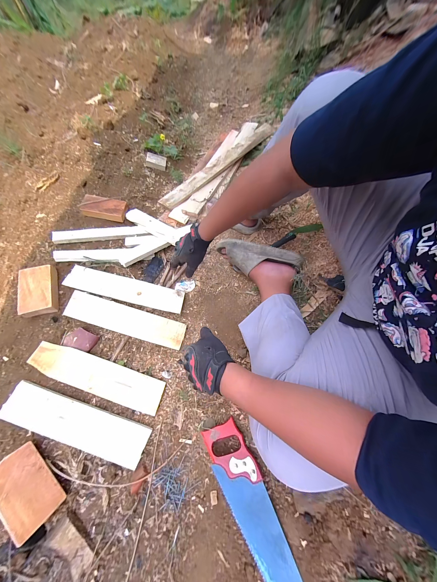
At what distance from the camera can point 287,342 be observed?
17.31 inches

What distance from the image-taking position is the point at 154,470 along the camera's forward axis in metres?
0.489

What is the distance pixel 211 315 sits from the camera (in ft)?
2.208

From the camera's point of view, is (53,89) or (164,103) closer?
(164,103)

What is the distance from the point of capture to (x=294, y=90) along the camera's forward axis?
4.150 ft

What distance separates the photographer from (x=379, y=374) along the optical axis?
0.353 meters

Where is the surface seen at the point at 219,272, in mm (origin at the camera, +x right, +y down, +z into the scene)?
(5, -76, 772)

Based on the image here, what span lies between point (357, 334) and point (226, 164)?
106.0 cm

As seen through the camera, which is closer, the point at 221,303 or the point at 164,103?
the point at 221,303

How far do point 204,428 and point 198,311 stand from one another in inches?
13.64

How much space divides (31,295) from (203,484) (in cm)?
73.0

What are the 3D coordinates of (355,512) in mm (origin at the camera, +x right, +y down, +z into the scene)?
(265, 429, 371)

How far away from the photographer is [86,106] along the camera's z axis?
4.073ft

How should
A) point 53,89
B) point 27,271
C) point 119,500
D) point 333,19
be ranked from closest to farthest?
point 119,500, point 27,271, point 333,19, point 53,89

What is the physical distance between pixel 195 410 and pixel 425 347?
513 mm

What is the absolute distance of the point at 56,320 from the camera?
0.620 meters

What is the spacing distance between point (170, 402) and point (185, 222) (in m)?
0.731

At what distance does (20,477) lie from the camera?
44.6 cm

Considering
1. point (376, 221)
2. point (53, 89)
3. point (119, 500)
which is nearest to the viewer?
point (376, 221)

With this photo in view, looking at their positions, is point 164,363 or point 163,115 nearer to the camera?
point 164,363

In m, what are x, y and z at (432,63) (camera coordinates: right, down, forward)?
(0.187, -0.199, 0.168)

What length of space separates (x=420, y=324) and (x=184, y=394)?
541 mm

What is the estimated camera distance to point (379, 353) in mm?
368
